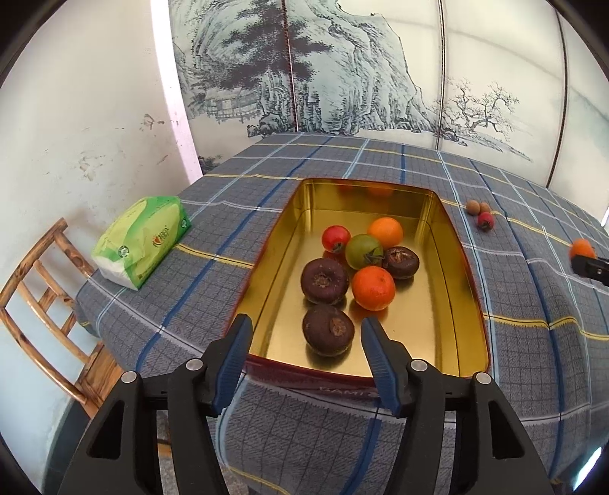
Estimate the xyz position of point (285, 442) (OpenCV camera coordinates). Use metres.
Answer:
(-0.014, 0.127, 0.124)

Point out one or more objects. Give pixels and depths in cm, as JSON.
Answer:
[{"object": "gold rectangular tin", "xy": [457, 304], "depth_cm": 17.4}]

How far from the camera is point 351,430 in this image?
127 mm

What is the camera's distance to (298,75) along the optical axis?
60.1cm

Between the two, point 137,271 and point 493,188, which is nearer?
point 137,271

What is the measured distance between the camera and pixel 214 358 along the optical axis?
7.8 cm

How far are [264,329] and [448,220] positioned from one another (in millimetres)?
213

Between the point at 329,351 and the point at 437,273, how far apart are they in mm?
151

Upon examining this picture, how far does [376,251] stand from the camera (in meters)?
0.21

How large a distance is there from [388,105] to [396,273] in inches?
26.08

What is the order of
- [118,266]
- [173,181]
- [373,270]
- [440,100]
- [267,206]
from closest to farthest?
1. [373,270]
2. [118,266]
3. [267,206]
4. [440,100]
5. [173,181]

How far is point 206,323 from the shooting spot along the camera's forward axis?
20.0 centimetres

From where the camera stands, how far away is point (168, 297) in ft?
0.74

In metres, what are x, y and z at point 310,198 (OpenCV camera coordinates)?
(0.006, -0.079, 0.307)

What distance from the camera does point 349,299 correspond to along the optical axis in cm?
21.1

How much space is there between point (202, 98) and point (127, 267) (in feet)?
2.77

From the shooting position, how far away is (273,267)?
0.735 ft

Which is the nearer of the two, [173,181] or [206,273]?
[206,273]
